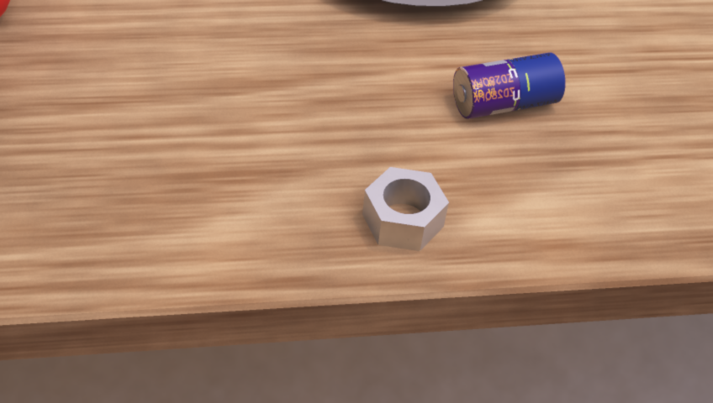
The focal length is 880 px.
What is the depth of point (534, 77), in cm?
43.4
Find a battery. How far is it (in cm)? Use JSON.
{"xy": [509, 85], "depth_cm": 43.1}
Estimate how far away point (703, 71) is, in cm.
48.3
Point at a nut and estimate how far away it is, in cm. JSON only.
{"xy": [407, 193], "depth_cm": 40.0}
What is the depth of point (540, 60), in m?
0.44
